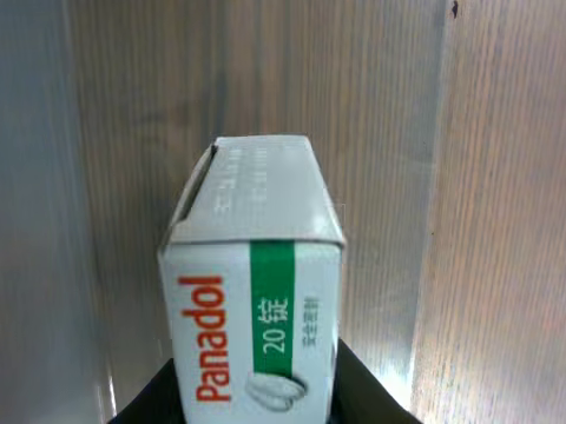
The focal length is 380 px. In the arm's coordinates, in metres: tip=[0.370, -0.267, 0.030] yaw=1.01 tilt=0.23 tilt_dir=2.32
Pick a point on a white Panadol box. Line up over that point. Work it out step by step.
White Panadol box: at (251, 252)
Going straight down, the gripper lands at: (259, 284)
Gap right in the image ≈ -0.005 m
Gap up in the image ≈ 0.037 m
Image right, in the arm's axes = (cos(yaw), sin(yaw)) = (cos(1.01), sin(1.01)) = (0.532, 0.847)
Image up, in the arm's axes = (-sin(yaw), cos(yaw)) = (-0.847, 0.532)
Move = gap right * image right + gap up * image up = -0.005 * (0.532, 0.847) + 0.037 * (-0.847, 0.532) = (-0.034, 0.015) m
Target = tip + move = (0.370, -0.267) + (-0.034, 0.015) = (0.336, -0.252) m
Distance to move = sqrt((-0.034)^2 + 0.015^2) = 0.037 m
Lined up already (within 0.02 m)? 0.037 >= 0.02, so no
